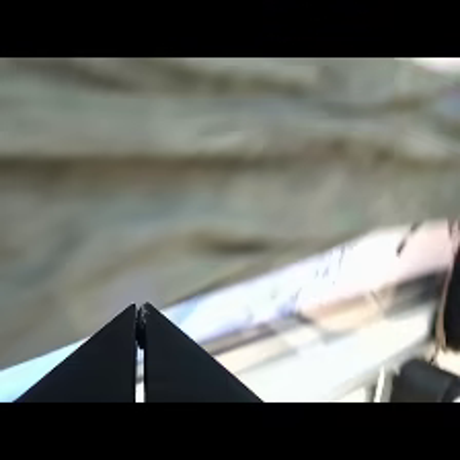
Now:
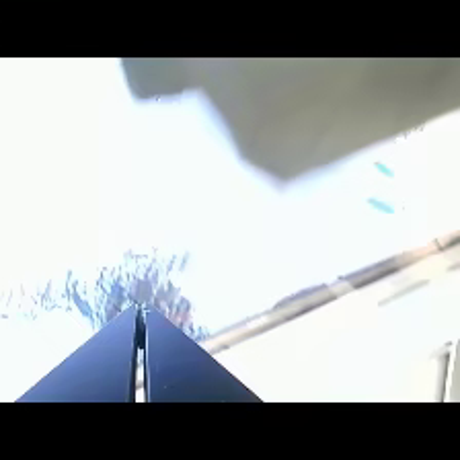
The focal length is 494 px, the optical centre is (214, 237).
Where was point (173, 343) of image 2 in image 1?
on the gripper
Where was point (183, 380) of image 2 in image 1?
on the gripper
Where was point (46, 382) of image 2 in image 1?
on the gripper
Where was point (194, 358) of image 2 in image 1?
on the gripper
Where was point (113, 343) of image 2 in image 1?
on the gripper
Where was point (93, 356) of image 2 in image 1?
on the gripper
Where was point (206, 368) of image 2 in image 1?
on the gripper
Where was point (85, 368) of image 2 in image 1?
on the gripper
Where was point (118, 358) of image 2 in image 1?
on the gripper
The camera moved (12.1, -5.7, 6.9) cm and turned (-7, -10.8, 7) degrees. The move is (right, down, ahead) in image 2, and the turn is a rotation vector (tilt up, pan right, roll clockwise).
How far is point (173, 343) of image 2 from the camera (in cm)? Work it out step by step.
Match in image 1: it moves with the camera, so can't triangulate
Depth ≈ 12.8 cm
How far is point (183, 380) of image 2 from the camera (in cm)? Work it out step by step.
Match in image 1: it moves with the camera, so can't triangulate
Depth ≈ 10.8 cm
